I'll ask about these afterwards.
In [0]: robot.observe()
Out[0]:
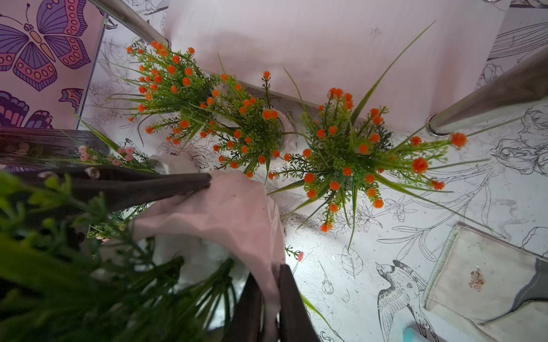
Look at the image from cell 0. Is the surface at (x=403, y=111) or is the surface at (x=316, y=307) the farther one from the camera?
the surface at (x=316, y=307)
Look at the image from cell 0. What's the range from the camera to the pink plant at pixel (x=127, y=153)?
27.2 cm
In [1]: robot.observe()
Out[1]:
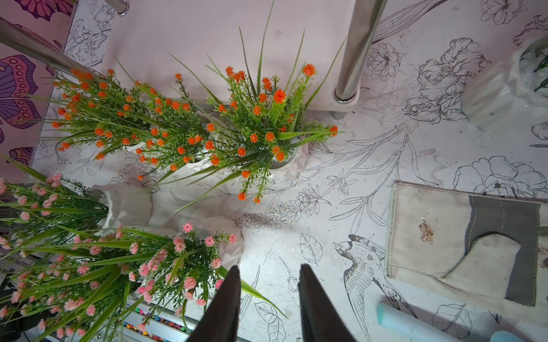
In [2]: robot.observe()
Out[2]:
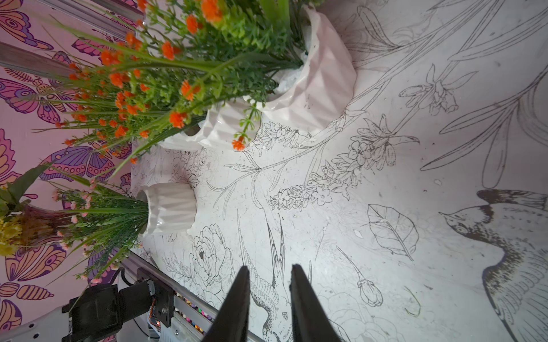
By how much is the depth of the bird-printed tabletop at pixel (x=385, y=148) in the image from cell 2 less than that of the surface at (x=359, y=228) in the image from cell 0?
14.6 cm
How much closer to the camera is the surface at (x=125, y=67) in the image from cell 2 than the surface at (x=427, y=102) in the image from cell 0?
14.4 cm
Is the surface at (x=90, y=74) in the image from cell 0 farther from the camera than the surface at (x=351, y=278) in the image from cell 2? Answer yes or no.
yes
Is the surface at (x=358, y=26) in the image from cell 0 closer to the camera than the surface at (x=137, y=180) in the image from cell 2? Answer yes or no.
yes
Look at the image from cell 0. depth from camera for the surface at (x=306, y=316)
6.5 cm
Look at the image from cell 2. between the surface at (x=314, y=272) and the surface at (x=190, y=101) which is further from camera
the surface at (x=314, y=272)
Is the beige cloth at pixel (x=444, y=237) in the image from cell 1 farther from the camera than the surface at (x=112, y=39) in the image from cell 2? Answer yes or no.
no
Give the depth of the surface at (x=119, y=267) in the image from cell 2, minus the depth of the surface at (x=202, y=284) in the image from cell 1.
45.1 cm
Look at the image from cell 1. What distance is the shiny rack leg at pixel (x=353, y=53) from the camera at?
19.1 cm
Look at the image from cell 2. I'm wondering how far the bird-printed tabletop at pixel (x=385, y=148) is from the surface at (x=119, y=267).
84.2 cm
